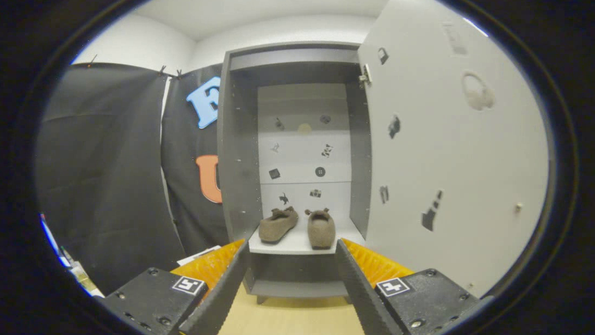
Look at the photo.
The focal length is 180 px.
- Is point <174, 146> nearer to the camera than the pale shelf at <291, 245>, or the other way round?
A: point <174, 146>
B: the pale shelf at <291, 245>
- B
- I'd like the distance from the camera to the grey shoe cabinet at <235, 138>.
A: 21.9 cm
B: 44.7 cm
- B
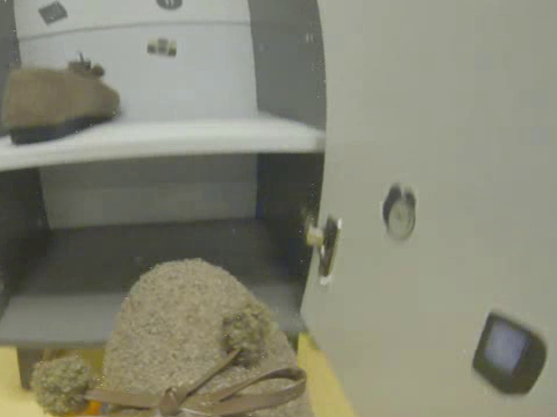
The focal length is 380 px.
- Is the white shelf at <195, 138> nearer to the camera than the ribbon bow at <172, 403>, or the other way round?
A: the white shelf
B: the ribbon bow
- B
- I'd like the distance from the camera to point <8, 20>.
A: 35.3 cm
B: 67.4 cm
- A
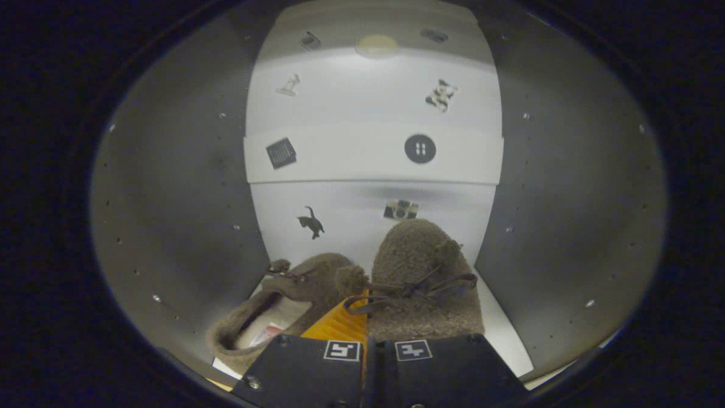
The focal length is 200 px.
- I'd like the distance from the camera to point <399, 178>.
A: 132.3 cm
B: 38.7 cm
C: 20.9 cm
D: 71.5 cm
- C
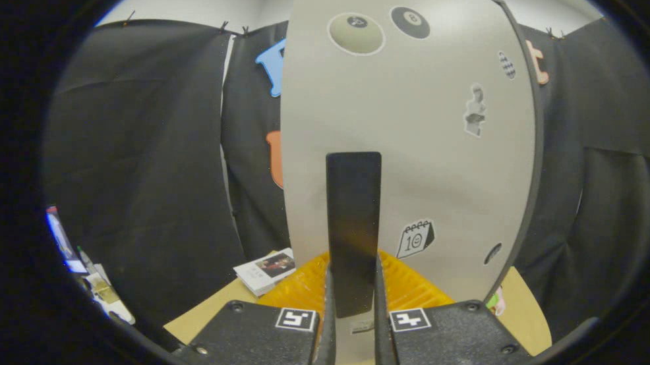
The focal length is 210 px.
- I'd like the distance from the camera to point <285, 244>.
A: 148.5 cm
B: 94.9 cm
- B
